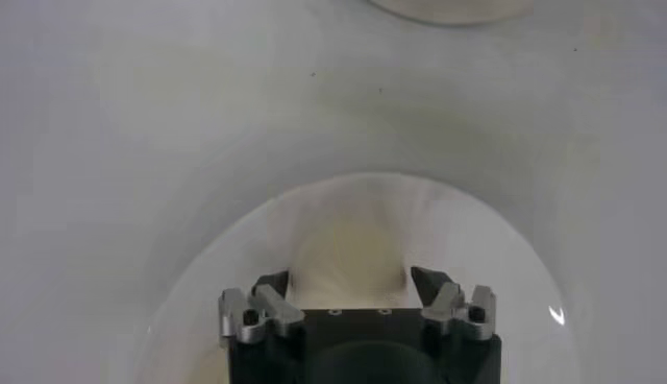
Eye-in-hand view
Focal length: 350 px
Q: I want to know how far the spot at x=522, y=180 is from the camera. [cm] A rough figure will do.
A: 29 cm or so.
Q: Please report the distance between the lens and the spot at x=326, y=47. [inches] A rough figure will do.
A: 10 in, roughly.
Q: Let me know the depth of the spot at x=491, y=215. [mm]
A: The spot at x=491, y=215 sits about 262 mm away.
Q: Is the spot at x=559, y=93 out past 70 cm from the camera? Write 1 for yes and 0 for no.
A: 0
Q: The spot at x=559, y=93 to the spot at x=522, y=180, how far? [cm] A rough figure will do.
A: I get 9 cm.
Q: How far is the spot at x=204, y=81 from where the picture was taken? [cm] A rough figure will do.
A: 23 cm, roughly.
